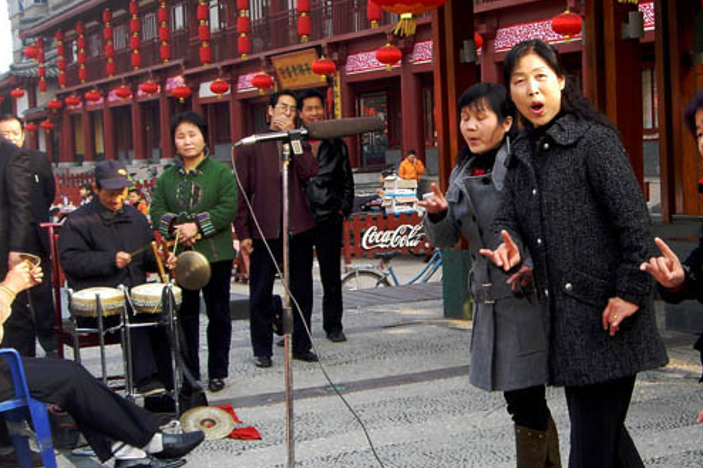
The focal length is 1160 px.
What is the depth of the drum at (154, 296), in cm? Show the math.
Endpoints: (128, 298), (181, 298)
Real span ~ 29.2 cm
Span in the image = 181 - 128 = 53 px
Distance = focal length * real span / span in the image = 1160 * 29.2 / 53 = 639.1 cm
